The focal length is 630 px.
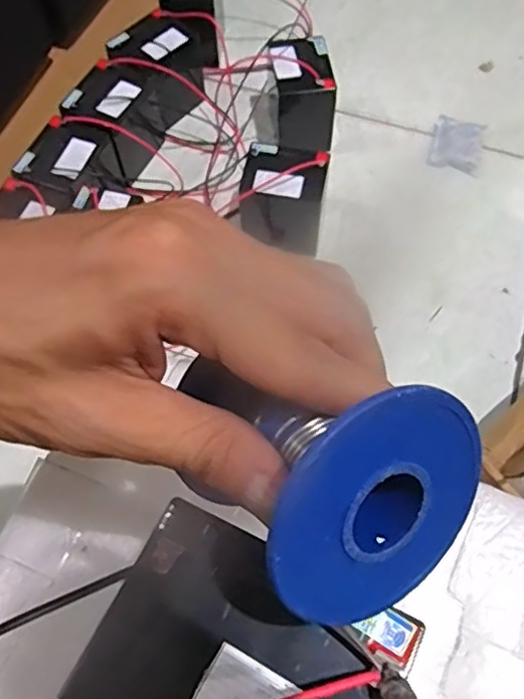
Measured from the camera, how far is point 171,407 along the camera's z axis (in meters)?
0.162

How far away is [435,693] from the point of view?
26.6cm

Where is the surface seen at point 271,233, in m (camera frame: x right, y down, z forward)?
(0.011, -0.137, 0.751)

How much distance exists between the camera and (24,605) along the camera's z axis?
0.282m

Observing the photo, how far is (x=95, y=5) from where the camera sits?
2.951 ft

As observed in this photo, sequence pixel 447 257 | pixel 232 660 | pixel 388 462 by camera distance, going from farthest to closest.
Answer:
pixel 447 257
pixel 232 660
pixel 388 462

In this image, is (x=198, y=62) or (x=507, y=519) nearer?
(x=507, y=519)

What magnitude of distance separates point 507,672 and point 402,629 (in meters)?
0.116

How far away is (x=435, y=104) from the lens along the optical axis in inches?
33.04

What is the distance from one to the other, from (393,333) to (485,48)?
1.559 feet

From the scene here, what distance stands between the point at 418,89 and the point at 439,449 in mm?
806

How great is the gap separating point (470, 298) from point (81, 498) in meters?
0.529

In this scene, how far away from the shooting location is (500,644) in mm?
269

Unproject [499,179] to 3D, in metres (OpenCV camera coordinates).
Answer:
(0.293, -0.210, 0.771)

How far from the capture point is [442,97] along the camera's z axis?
84.2 cm

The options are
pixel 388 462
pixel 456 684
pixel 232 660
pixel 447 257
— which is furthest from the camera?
pixel 447 257

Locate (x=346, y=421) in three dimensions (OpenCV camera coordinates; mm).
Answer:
(18, 16, 135)

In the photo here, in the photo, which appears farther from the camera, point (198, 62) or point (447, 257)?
point (198, 62)

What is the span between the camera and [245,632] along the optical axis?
0.187 meters

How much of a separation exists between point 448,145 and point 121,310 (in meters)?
0.737

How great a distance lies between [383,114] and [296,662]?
0.780 metres

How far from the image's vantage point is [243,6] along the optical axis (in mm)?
892

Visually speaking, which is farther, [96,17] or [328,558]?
[96,17]
